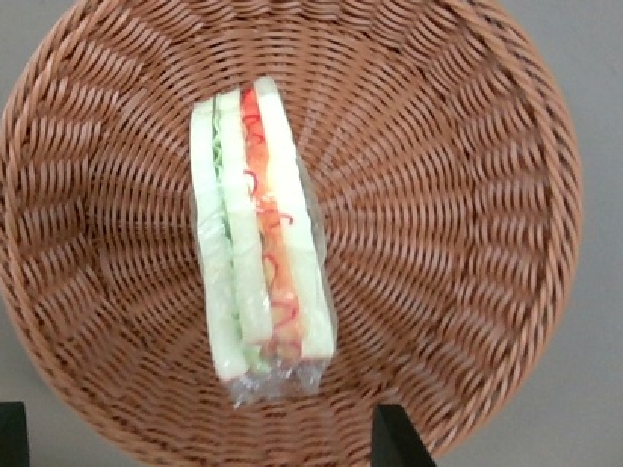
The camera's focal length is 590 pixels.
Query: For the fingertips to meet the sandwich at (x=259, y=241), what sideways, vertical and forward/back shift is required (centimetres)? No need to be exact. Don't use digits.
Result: Right: two centimetres, up: three centimetres and forward: nine centimetres.
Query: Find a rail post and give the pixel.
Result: Not in the image.
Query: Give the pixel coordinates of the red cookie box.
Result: No red cookie box in view.
